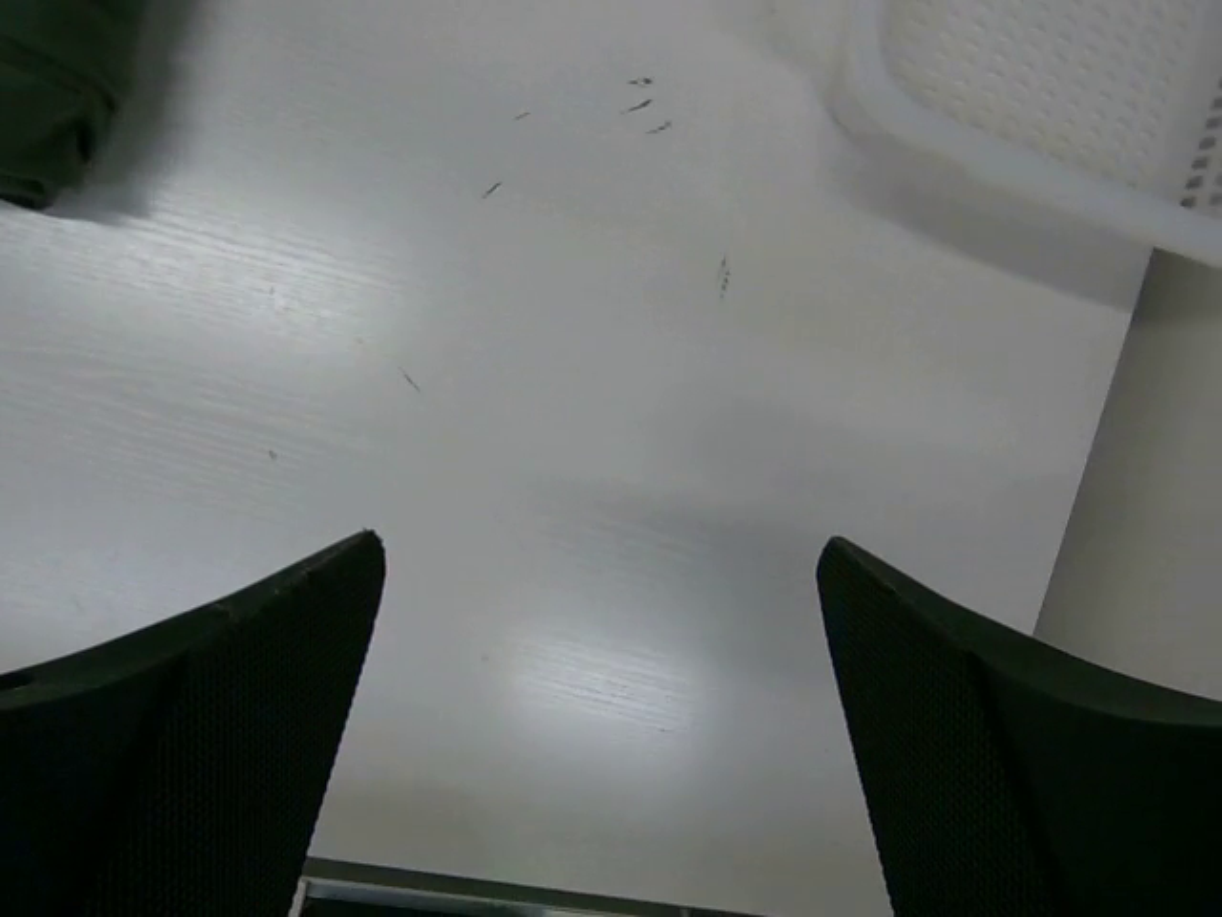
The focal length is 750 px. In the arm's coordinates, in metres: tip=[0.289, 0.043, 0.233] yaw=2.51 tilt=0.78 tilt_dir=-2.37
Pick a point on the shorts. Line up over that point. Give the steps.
Shorts: pixel (54, 92)
Spot straight below the gripper: (548, 439)
Gap right in the image ≈ -0.185 m
Gap up in the image ≈ 0.137 m
Image right, in the arm's axes = (cos(yaw), sin(yaw)) = (cos(2.51), sin(2.51)) = (-0.807, 0.590)
Image up, in the arm's axes = (-sin(yaw), cos(yaw)) = (-0.590, -0.807)
Move = gap right × image right + gap up × image up = -0.185 × (-0.807, 0.590) + 0.137 × (-0.590, -0.807) = (0.068, -0.220) m
Goal = tip + move = (0.289, 0.043) + (0.068, -0.220) = (0.357, -0.177) m
Length of the move = √(0.068² + (-0.220)²) = 0.230 m
Lined up already (within 0.02 m)? 0.230 ≥ 0.02, so no
